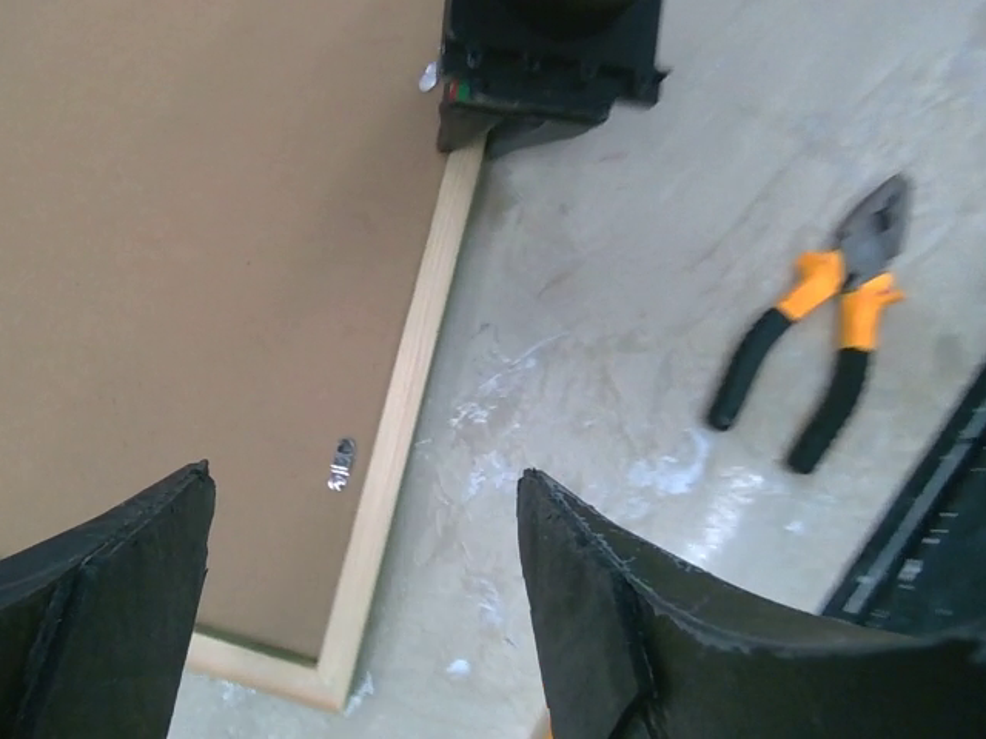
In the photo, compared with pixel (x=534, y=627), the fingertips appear higher.
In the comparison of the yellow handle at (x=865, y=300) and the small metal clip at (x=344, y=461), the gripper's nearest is the small metal clip.
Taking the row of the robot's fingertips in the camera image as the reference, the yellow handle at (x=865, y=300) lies above it.
